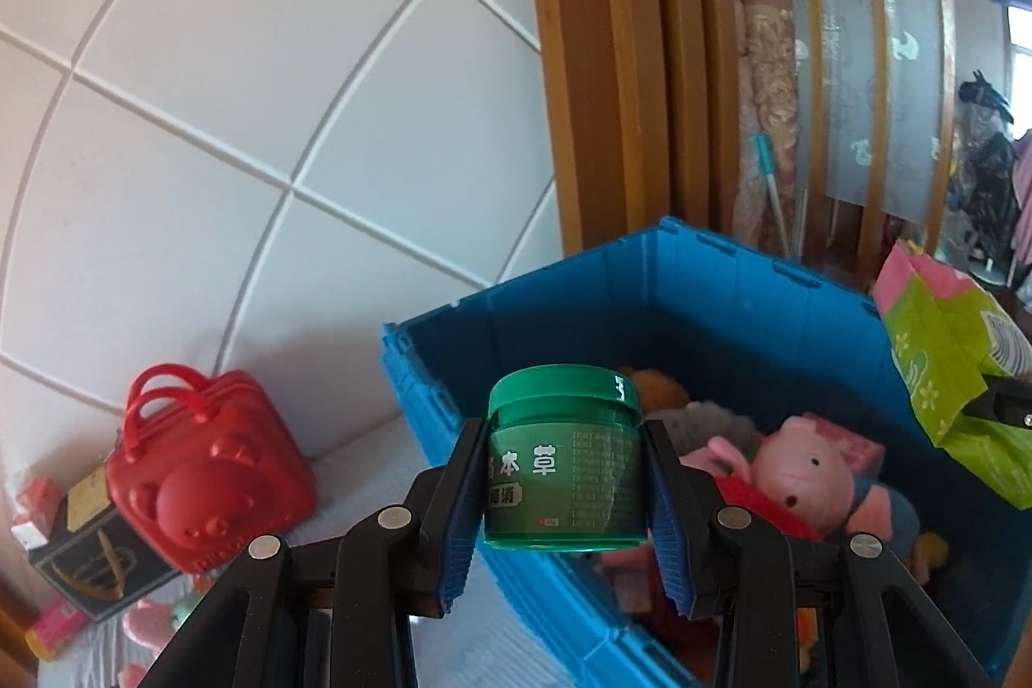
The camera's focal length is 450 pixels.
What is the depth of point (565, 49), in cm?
63.7
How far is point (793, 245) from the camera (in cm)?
138.1
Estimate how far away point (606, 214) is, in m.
0.824
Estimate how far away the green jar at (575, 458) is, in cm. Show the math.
Physical size ≈ 3.6 cm
Edge pixels: (489, 458), (640, 458)
Apparent size = 640 - 489 = 151 px
Depth = focal length × physical size / apparent size = 450 × 3.6 / 151 = 10.7 cm
